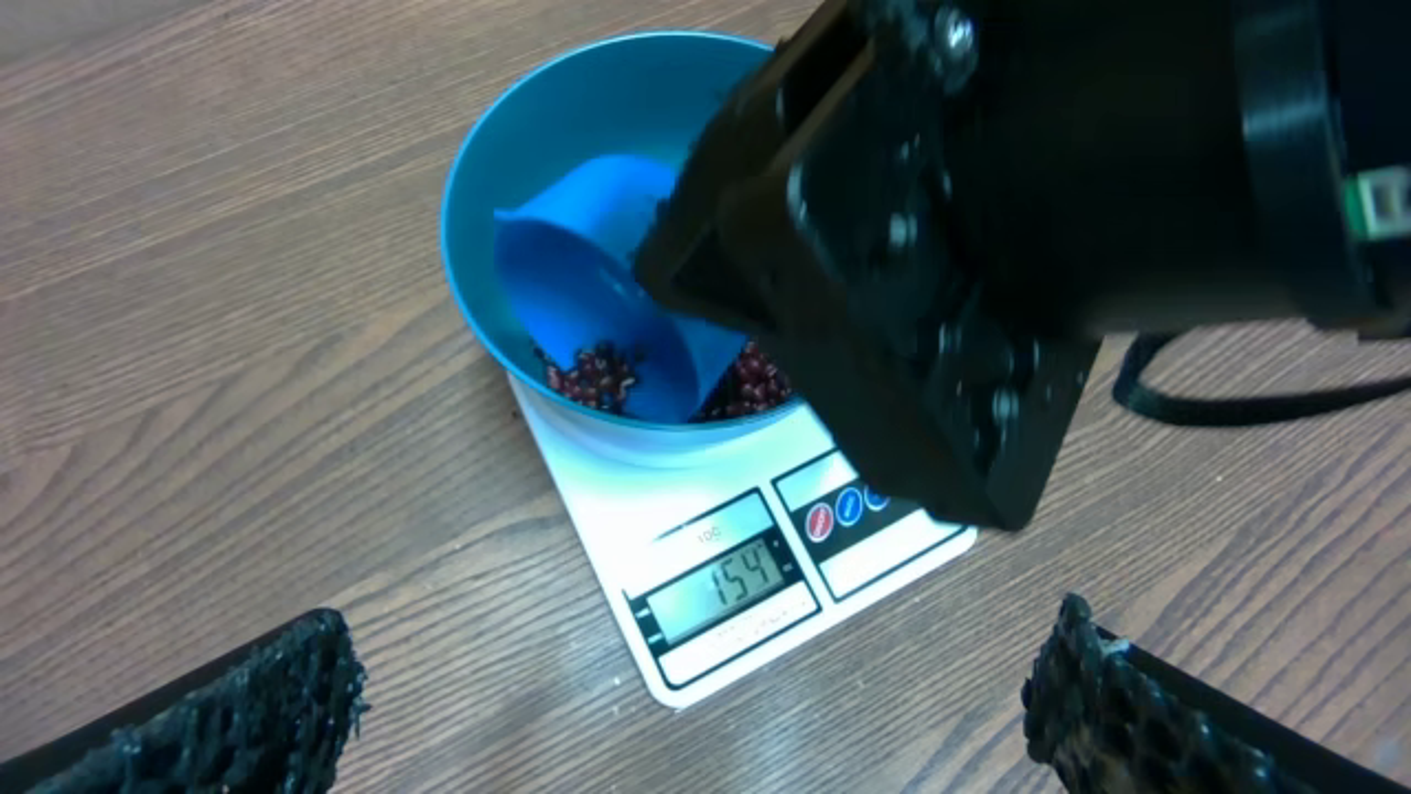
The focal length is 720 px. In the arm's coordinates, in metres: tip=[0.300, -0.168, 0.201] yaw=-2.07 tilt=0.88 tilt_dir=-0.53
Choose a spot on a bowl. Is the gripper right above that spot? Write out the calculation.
Bowl: at (625, 98)
Spot straight below the gripper: (681, 697)
Error right in the picture ≈ -0.029 m
Error up in the picture ≈ 0.225 m
Picture right, in the arm's axes = (cos(yaw), sin(yaw)) = (cos(-2.07), sin(-2.07)) = (-0.479, -0.878)
Picture up, in the arm's axes = (-sin(yaw), cos(yaw)) = (0.878, -0.479)
Move = error right × picture right + error up × picture up = -0.029 × (-0.479, -0.878) + 0.225 × (0.878, -0.479) = (0.211, -0.082) m
Target = tip + move = (0.300, -0.168) + (0.211, -0.082) = (0.511, -0.250) m
Distance to move = √(0.211² + (-0.082)²) = 0.226 m
Lined up (within 0.02 m)? 0.226 ≥ 0.02, so no
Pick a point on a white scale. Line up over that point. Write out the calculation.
White scale: at (746, 548)
Spot straight below the gripper: (681, 697)
Error right in the picture ≈ 0.024 m
Error up in the picture ≈ 0.055 m
Picture right, in the arm's axes = (cos(yaw), sin(yaw)) = (cos(-2.07), sin(-2.07)) = (-0.479, -0.878)
Picture up, in the arm's axes = (-sin(yaw), cos(yaw)) = (0.878, -0.479)
Move = error right × picture right + error up × picture up = 0.024 × (-0.479, -0.878) + 0.055 × (0.878, -0.479) = (0.037, -0.047) m
Target = tip + move = (0.300, -0.168) + (0.037, -0.047) = (0.337, -0.215) m
Distance to move = √(0.037² + (-0.047)²) = 0.060 m
Lined up before moving (within 0.02 m)? 0.060 ≥ 0.02, so no
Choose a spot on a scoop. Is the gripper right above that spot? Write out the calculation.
Scoop: at (569, 234)
Spot straight below the gripper: (681, 697)
Error right in the picture ≈ -0.036 m
Error up in the picture ≈ 0.116 m
Picture right, in the arm's axes = (cos(yaw), sin(yaw)) = (cos(-2.07), sin(-2.07)) = (-0.479, -0.878)
Picture up, in the arm's axes = (-sin(yaw), cos(yaw)) = (0.878, -0.479)
Move = error right × picture right + error up × picture up = -0.036 × (-0.479, -0.878) + 0.116 × (0.878, -0.479) = (0.119, -0.024) m
Target = tip + move = (0.300, -0.168) + (0.119, -0.024) = (0.419, -0.192) m
Distance to move = √(0.119² + (-0.024)²) = 0.121 m
Lined up (within 0.02 m)? 0.121 ≥ 0.02, so no
